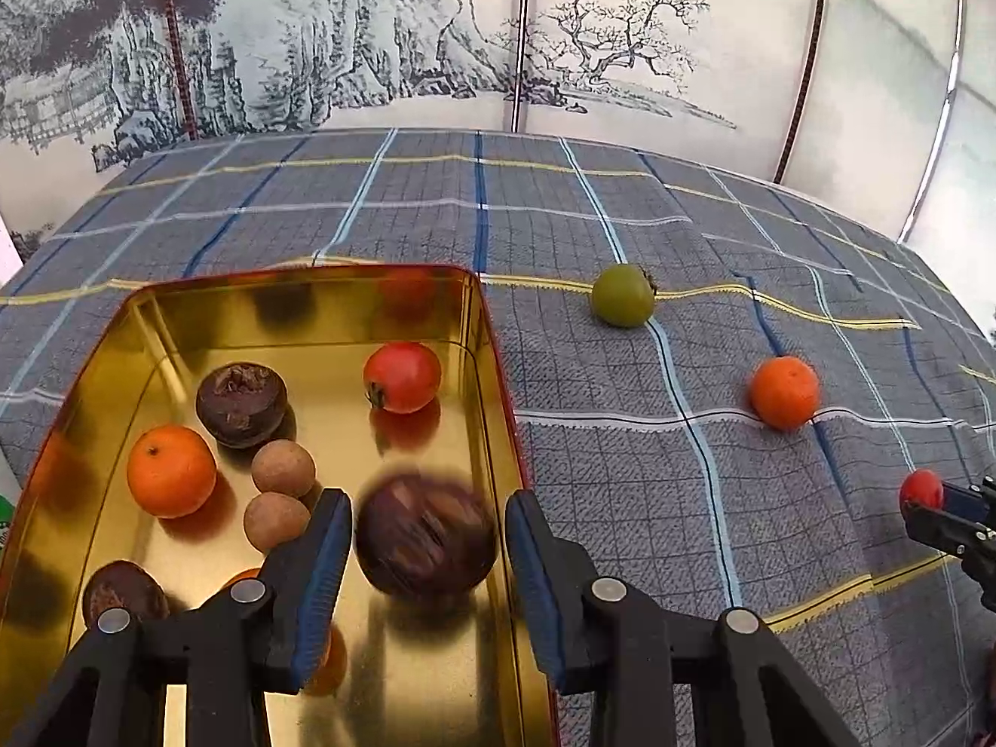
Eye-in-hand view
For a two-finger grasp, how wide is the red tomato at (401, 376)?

About 33 mm

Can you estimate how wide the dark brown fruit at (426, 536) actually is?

About 33 mm

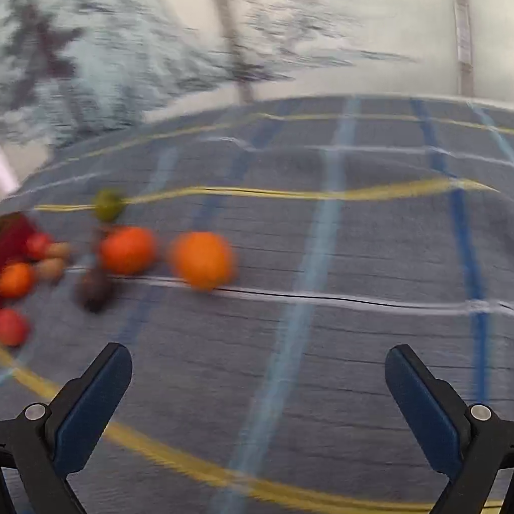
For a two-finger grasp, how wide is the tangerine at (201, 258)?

About 42 mm

